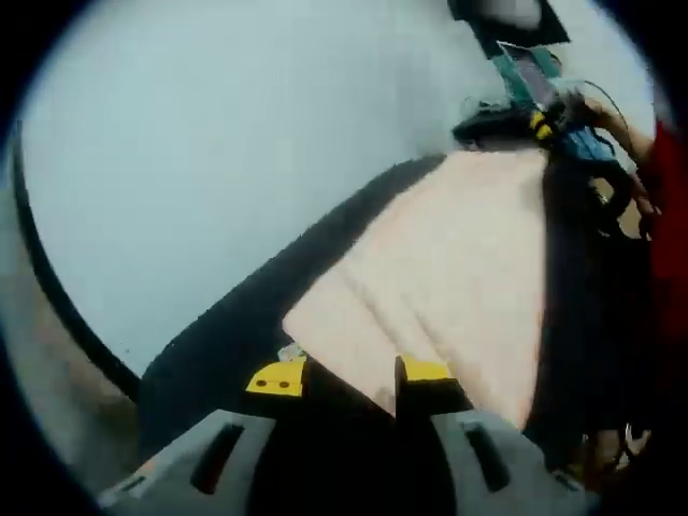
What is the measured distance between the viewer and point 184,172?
1.443ft

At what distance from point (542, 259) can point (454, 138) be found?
1.33 metres

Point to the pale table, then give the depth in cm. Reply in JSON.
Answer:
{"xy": [216, 160], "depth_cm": 49.0}

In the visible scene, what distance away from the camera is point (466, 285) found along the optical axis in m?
0.24

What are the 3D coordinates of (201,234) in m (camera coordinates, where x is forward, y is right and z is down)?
(0.502, -0.386, -0.064)

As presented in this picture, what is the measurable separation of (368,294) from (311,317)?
8.7cm

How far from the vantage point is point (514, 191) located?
325mm

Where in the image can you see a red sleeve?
(670, 184)

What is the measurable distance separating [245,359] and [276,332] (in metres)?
0.07

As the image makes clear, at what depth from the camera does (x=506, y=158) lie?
45.1cm

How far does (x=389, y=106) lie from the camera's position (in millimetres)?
833

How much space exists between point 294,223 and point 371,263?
39.2cm

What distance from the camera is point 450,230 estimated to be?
33.4cm

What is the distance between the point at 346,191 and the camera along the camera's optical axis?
0.77 metres

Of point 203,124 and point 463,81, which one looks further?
point 463,81

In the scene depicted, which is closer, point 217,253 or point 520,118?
point 217,253

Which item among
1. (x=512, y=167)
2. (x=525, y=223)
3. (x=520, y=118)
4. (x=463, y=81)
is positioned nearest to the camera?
(x=525, y=223)

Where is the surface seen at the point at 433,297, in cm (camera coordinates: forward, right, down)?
(25.0, 9.8, 4.4)

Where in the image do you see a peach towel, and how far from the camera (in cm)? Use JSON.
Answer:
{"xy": [452, 269], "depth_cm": 27.0}

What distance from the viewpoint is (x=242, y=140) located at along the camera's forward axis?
0.52m
